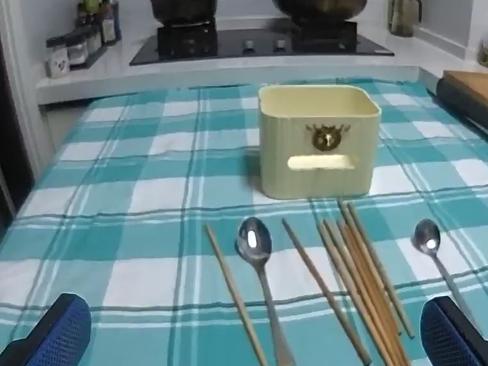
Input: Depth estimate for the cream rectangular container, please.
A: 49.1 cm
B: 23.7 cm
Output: A
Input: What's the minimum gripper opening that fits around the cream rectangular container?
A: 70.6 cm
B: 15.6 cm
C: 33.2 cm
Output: B
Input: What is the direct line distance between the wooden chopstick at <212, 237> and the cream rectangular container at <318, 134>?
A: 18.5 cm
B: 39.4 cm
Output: A
